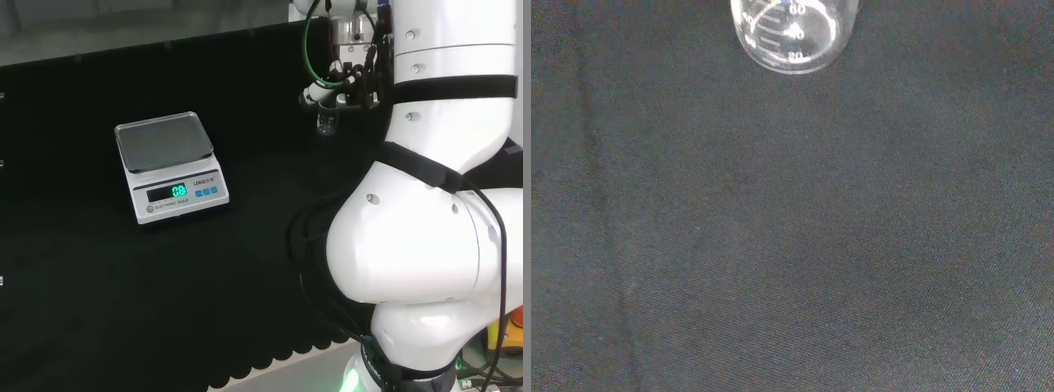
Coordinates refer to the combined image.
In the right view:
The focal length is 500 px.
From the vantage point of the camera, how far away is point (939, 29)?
0.23 metres

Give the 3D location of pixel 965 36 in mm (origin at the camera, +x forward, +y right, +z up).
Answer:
(224, 76, 72)

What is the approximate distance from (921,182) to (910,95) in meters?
0.04

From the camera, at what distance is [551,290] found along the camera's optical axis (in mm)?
175

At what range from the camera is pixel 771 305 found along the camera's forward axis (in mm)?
175

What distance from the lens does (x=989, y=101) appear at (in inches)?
8.29

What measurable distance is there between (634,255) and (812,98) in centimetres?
9.4

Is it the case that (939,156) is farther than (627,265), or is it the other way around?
(939,156)

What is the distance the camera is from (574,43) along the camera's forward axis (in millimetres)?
216

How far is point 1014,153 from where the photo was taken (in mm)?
201

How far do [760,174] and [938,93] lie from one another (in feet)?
0.27

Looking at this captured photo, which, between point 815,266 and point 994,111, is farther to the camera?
point 994,111

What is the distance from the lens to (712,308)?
0.17 m

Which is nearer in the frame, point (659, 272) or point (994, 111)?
point (659, 272)

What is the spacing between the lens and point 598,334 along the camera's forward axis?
17.0 centimetres

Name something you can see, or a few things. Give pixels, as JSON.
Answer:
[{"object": "beaker", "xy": [792, 38]}]

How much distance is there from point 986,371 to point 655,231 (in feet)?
0.41

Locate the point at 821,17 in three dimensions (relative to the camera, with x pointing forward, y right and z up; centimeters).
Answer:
(18.4, 0.9, 6.6)
